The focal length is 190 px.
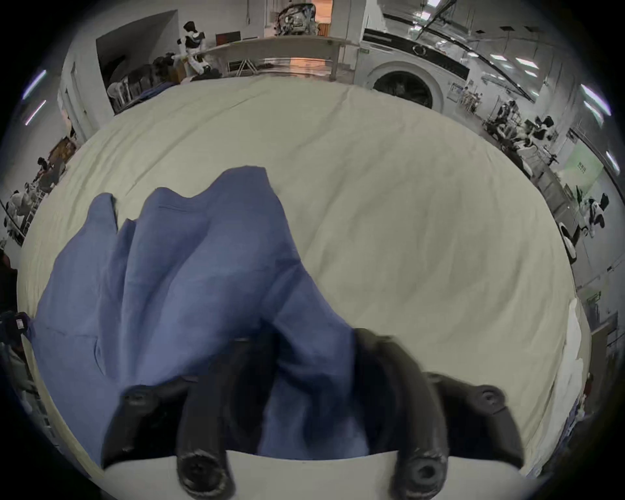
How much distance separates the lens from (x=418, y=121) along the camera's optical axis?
275mm

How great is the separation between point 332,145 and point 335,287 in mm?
160

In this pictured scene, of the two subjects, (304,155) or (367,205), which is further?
(304,155)

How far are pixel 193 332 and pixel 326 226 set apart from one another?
110mm

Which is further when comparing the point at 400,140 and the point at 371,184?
the point at 400,140

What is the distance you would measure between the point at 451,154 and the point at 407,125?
0.09 metres

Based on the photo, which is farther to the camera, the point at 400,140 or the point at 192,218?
the point at 400,140

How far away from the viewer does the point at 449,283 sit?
4.73 inches

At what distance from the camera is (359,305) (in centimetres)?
11.2

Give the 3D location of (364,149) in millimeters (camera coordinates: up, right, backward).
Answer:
(116, 60, -189)

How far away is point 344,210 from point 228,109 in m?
0.30

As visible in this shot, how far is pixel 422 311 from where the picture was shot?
111 mm

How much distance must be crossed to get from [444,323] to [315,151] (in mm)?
198

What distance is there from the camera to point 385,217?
14.4cm

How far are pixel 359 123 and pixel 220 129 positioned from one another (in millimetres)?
202

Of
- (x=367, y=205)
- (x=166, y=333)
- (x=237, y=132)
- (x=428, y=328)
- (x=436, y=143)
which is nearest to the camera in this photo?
(x=166, y=333)

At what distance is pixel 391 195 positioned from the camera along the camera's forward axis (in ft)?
0.51

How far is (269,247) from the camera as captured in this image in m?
0.10

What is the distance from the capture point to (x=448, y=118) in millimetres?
363

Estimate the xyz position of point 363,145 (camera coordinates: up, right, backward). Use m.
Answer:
(0.124, 0.061, -0.193)

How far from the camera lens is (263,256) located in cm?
9.8

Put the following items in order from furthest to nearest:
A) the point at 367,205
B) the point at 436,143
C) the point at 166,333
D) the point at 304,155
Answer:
the point at 436,143 > the point at 304,155 > the point at 367,205 > the point at 166,333

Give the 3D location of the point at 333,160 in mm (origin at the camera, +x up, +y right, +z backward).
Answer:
(91, 21, -174)
